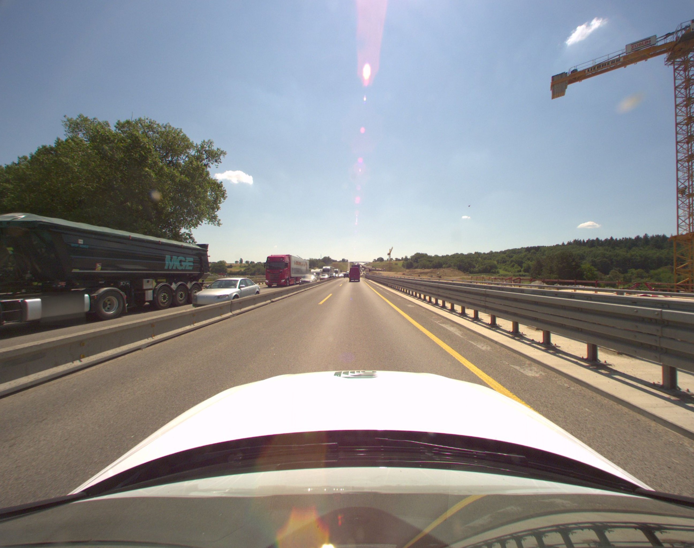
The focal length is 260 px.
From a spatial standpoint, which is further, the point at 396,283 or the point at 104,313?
the point at 396,283

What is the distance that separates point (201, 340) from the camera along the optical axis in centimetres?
618

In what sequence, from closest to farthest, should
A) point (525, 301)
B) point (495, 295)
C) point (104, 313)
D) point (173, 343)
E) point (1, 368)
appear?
1. point (1, 368)
2. point (525, 301)
3. point (173, 343)
4. point (495, 295)
5. point (104, 313)

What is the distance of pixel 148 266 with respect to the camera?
11.1 metres

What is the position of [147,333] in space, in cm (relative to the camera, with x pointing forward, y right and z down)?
(572, -451, 132)

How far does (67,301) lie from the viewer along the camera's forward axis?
7936 millimetres

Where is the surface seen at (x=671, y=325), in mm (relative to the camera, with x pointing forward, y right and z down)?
(2977, 3660, 604)

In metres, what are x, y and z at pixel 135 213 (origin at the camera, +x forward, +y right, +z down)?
(33.16, -27.59, -7.48)

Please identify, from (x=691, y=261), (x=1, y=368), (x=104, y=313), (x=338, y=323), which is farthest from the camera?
(x=691, y=261)

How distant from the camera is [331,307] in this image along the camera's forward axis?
12037 mm

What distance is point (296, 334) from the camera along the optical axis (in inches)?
259

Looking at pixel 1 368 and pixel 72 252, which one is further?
pixel 72 252

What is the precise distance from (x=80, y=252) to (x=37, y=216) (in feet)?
4.97

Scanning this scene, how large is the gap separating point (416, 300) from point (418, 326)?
6.53 meters

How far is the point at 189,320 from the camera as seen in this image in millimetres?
7143

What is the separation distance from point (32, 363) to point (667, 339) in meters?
8.18

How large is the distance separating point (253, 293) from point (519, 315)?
1191 cm

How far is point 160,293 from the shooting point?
11.7m

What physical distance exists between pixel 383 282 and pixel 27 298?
30.1 m

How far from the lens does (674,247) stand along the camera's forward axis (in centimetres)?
3490

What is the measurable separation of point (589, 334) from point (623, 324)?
23.2 inches

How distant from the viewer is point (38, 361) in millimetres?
3732

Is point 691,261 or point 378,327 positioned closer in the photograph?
point 378,327
